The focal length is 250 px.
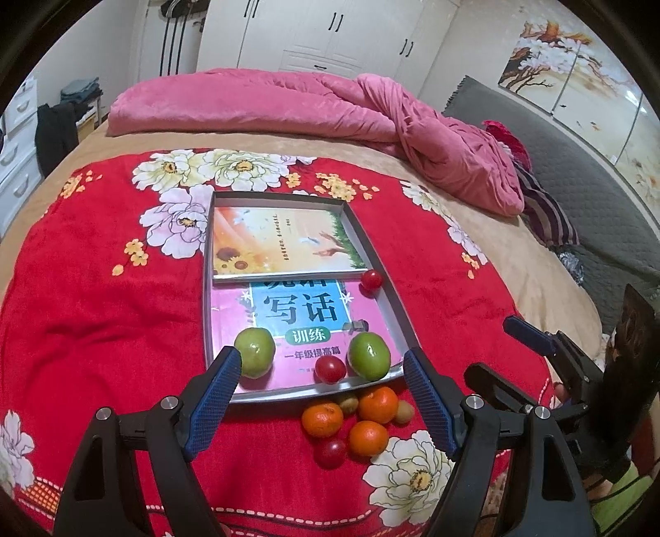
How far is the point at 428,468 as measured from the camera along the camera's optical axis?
21.0cm

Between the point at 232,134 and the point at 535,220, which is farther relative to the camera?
the point at 535,220

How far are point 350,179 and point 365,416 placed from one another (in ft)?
1.488

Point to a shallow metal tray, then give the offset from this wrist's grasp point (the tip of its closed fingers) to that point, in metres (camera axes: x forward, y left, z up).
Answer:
[399,314], offset (0.181, -0.094, -0.005)

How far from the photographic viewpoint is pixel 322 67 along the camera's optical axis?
6.119 feet

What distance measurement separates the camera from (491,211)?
29.26 inches

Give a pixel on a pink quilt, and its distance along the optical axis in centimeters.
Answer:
[289, 108], 60.6 centimeters

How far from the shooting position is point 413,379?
0.100 metres

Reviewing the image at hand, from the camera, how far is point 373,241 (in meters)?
0.417

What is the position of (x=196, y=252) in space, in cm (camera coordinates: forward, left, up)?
(30.2, 17.0, 4.0)

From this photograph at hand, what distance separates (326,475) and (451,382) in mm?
185

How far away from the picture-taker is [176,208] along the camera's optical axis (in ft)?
1.080

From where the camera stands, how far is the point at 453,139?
58.4 centimetres

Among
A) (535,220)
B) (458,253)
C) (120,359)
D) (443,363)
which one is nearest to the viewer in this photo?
(120,359)

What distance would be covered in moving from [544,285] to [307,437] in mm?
765

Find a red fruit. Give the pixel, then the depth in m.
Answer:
(330,453), 0.195 m

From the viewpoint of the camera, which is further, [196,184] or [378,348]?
[196,184]

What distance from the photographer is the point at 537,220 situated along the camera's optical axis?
0.837m

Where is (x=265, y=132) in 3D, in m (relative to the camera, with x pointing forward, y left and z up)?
(0.619, 0.172, 0.428)

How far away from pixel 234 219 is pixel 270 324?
0.174 m
